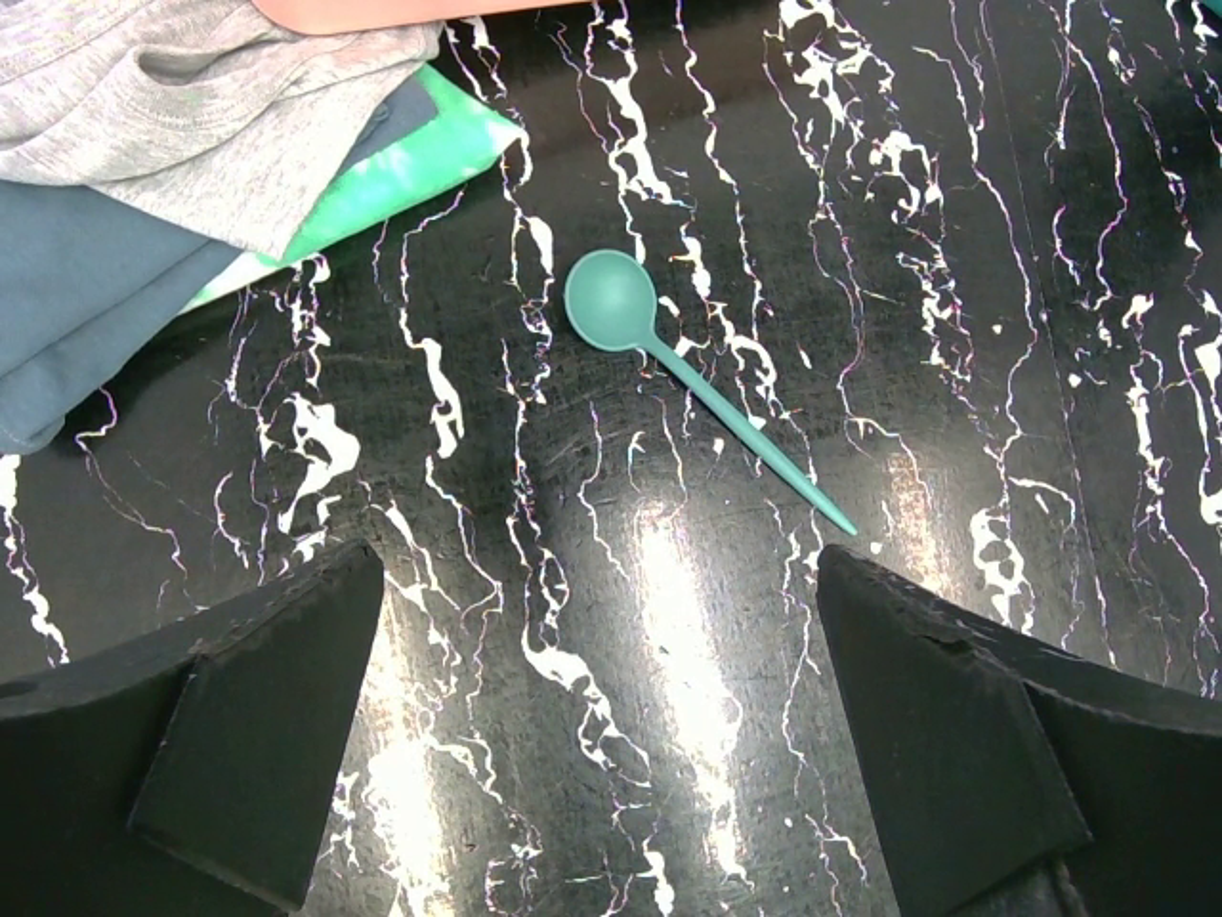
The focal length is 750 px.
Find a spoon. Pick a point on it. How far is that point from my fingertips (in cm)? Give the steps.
Where the fingertips would meet: pixel (604, 562), depth ≈ 14.9 cm
Spoon: pixel (608, 287), depth ≈ 32.7 cm
Forward = object depth - fingertip depth = 32.7 - 14.9 = 17.8 cm
Right of the fingertips ≈ -0.1 cm
Down from the fingertips ≈ -9.7 cm
Total distance = √(forward² + right² + down²) = √(17.8² + (-0.1)² + (-9.7)²) = 20.3 cm
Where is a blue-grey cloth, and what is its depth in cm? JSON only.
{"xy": [96, 272], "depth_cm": 27.1}
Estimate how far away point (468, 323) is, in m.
0.329
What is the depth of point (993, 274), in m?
0.368
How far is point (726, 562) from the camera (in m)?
0.341
